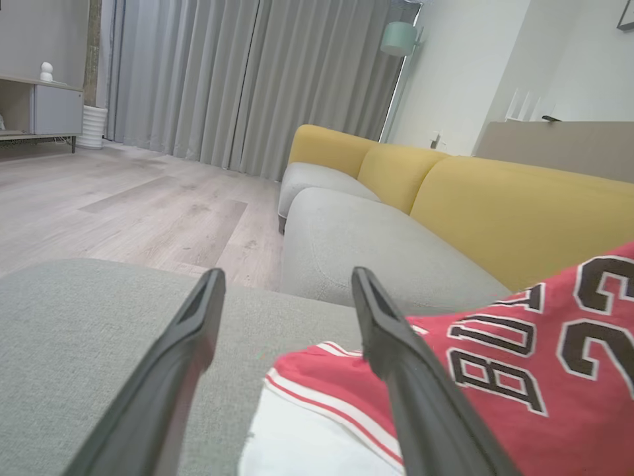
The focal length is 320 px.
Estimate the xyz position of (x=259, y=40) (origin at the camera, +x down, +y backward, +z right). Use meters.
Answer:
(-1.994, -3.267, -0.580)

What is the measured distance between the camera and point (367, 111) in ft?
11.77

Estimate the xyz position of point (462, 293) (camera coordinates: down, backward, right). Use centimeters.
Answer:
(12.0, -71.4, 30.9)

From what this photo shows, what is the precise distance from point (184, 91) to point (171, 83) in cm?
15.4

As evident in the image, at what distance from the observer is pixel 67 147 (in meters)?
2.56

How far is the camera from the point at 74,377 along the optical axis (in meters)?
0.22

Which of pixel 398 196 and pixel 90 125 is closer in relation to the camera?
pixel 398 196

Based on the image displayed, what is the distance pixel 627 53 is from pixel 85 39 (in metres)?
3.61

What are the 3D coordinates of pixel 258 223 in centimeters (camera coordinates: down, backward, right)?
(-8.9, -198.4, -36.5)

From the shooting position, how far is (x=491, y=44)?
195.1 cm

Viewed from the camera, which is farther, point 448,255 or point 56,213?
point 56,213

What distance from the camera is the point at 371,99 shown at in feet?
11.67

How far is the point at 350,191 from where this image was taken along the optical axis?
1.86 metres

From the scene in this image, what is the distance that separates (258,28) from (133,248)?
294.0 centimetres

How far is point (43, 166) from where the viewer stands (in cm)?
188.8

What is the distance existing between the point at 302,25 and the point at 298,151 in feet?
4.68

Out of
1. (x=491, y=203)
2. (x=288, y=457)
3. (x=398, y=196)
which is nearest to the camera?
(x=288, y=457)

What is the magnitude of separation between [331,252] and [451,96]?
2.01 m

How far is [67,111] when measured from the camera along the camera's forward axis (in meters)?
2.19

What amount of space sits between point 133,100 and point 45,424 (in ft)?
12.79

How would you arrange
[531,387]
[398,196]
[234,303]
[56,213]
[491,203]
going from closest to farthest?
1. [531,387]
2. [234,303]
3. [491,203]
4. [56,213]
5. [398,196]

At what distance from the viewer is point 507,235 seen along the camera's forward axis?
100.9 cm

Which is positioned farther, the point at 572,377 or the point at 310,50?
the point at 310,50
